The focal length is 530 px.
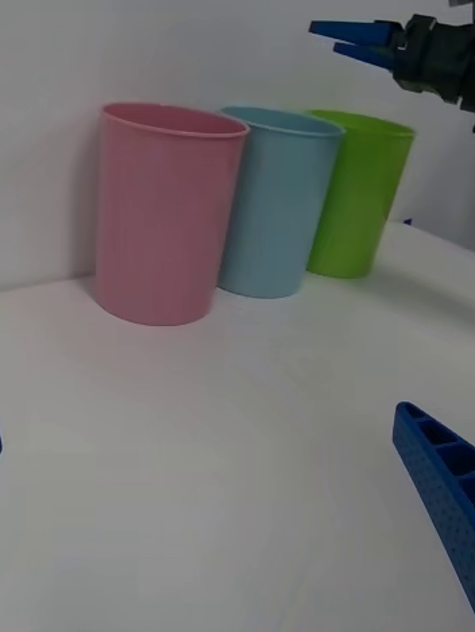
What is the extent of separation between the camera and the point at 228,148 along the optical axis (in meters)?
0.478

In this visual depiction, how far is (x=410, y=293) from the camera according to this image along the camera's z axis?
72.6cm

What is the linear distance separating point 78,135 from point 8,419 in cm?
30.5

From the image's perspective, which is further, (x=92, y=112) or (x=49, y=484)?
(x=92, y=112)

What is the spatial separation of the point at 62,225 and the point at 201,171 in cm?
20.5

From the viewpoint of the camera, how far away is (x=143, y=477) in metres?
0.387

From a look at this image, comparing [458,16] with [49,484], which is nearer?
[49,484]

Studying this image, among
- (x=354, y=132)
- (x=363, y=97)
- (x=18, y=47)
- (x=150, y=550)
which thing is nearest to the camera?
(x=150, y=550)

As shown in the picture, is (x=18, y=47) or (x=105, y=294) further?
(x=105, y=294)

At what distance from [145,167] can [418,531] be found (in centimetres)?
36.0

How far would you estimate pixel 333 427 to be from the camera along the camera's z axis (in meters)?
0.463

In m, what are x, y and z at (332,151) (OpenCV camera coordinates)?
(0.103, -0.179, 0.572)

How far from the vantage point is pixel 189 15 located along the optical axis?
21.78 inches

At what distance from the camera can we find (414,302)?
703 mm

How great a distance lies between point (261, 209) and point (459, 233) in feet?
2.615

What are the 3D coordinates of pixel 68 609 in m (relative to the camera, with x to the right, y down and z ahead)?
(-0.095, 0.164, 0.302)

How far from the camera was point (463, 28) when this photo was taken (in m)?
0.433

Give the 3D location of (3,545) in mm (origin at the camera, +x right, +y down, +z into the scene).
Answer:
(-144, 141, 326)

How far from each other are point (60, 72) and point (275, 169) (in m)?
0.241

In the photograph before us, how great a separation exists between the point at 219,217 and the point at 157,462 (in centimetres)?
24.5

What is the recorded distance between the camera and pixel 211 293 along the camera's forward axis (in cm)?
58.0

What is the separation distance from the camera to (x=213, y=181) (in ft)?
1.599

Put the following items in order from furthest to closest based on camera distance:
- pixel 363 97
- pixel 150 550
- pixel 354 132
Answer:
pixel 363 97, pixel 354 132, pixel 150 550
